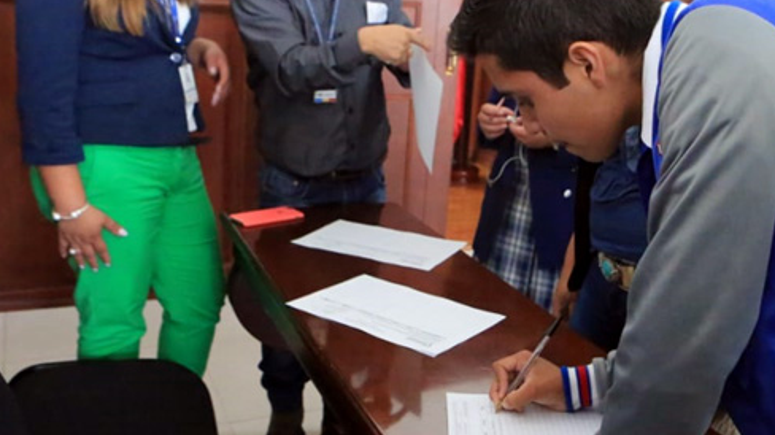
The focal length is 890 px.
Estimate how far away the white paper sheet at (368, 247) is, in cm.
180.9
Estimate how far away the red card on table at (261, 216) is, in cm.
193.3
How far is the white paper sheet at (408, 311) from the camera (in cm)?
145.2
